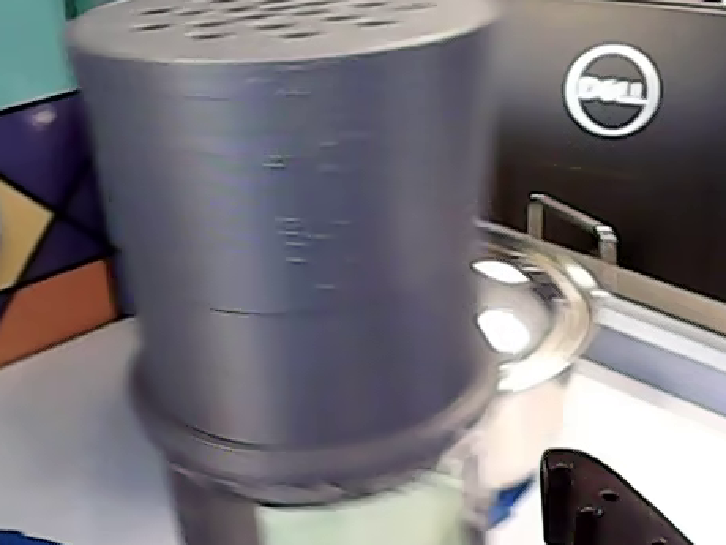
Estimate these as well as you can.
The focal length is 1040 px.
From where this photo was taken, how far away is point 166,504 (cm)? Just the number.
24.7
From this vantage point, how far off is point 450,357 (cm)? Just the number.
11.1
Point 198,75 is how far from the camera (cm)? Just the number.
8.9
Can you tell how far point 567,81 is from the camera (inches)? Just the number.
23.5
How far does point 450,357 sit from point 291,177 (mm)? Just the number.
29
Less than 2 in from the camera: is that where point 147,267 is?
no
